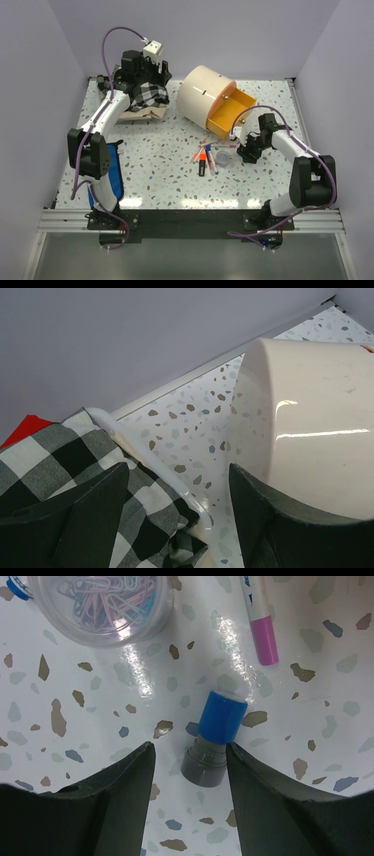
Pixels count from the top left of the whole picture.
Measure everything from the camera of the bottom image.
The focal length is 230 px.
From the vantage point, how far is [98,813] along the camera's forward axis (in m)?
0.062

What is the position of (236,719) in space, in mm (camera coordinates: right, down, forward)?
(29, 0, 153)

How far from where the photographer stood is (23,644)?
0.159m

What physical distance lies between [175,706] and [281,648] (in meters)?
0.086

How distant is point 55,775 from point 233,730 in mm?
157

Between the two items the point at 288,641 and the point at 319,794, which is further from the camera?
the point at 288,641

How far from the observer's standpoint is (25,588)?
135mm

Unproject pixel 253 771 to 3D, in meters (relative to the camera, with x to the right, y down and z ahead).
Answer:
(0.026, 0.021, 0.094)

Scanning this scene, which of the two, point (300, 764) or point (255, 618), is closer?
point (255, 618)

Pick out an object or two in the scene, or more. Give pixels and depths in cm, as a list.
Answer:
- pink pen (257, 622): 14.6 cm
- short blue-capped grey stick (213, 733): 15.4 cm

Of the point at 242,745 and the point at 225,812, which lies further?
the point at 225,812

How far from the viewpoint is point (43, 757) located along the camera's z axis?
191mm

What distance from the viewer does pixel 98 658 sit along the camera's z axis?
16.2 centimetres

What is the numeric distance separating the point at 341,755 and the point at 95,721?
200 millimetres

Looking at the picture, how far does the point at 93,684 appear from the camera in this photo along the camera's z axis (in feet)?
0.553

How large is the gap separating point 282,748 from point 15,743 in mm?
218

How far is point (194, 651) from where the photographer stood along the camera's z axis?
16.0cm

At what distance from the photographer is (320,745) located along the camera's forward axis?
0.184 meters
